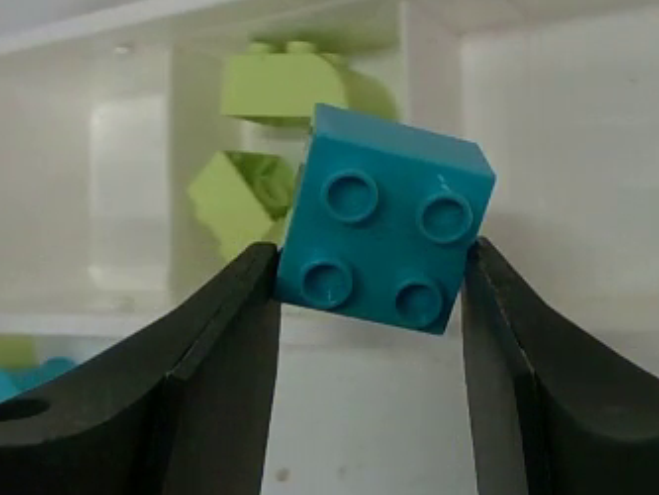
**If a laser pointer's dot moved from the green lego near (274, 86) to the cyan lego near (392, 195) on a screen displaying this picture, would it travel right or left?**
Right

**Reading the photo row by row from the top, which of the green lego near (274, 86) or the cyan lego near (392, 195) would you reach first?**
The green lego

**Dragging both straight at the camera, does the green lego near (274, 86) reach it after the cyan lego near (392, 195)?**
Yes

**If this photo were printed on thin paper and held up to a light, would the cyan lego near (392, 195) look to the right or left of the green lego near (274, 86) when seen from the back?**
Left

